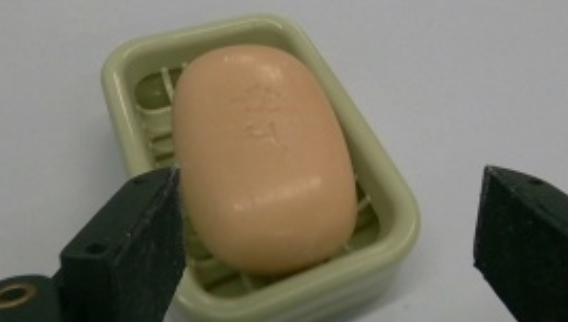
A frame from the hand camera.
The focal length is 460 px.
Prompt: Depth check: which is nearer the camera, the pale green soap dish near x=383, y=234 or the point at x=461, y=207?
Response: It's the pale green soap dish near x=383, y=234.

